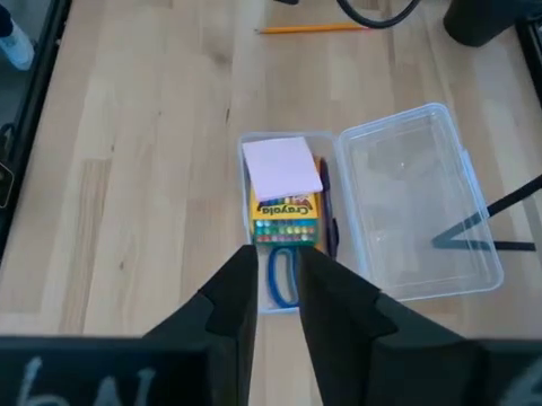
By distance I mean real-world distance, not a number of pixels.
Q: how far away is point (157, 99) from point (489, 215)
A rough figure will do.
A: About 408 millimeters.
Q: How much distance lies between point (338, 311) and point (515, 301), point to point? A rough figure will do.
A: About 501 millimeters.
Q: How far back from the lens is point (489, 215)? A rough figure will do.
A: About 378 millimeters.
Q: Of point (524, 31) and point (482, 368), is the latter farther from the camera? Answer yes or no.
A: No.
